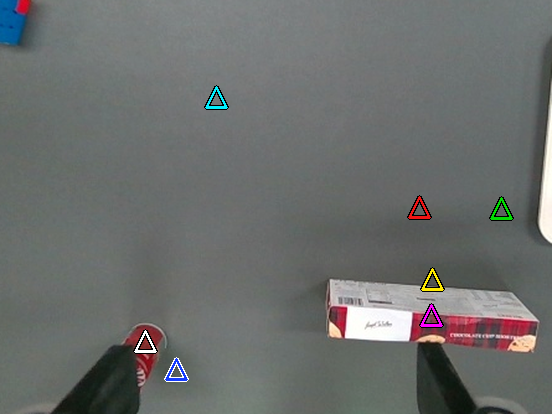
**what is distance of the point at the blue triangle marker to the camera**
approximately 663 mm

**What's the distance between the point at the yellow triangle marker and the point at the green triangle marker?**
approximately 123 mm

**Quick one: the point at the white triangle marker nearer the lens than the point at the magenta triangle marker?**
no

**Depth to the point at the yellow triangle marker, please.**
approximately 603 mm

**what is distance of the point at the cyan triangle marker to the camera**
approximately 567 mm

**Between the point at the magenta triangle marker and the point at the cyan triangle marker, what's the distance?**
approximately 351 mm

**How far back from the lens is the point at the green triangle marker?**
approximately 572 mm

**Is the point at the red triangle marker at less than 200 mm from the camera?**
no

